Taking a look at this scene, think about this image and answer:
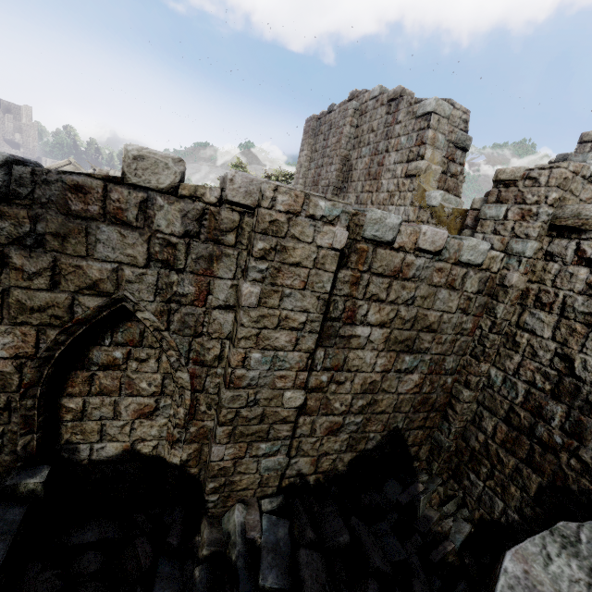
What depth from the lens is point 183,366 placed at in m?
4.43

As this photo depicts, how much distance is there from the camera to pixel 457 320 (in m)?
6.18

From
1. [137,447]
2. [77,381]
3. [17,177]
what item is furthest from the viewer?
[137,447]

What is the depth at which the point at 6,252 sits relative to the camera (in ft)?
11.0

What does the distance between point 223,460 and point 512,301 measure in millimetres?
6306

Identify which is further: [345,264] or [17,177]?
[345,264]

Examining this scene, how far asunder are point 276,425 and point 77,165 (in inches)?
991

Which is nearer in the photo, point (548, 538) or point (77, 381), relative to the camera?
point (548, 538)

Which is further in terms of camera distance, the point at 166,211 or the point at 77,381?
the point at 77,381

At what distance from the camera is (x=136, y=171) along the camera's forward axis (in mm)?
3514

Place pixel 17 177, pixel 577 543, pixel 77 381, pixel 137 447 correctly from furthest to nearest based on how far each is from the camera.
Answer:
pixel 137 447 > pixel 77 381 > pixel 17 177 > pixel 577 543

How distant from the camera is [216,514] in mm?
5066

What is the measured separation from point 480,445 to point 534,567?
6.43 metres

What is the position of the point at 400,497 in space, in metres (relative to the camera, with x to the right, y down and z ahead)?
(2.21, 4.23, 6.23)

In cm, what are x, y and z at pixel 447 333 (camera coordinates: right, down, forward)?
(317, 78, 620)

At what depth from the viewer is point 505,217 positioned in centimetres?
625

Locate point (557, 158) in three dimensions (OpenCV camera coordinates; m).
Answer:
(12.39, -6.52, 14.04)

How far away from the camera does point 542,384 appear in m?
5.55

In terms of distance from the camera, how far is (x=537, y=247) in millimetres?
5836

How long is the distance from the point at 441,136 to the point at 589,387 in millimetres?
7838

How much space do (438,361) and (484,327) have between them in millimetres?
1206

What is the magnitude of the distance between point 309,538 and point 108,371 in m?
4.00

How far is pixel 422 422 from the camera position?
22.3 feet
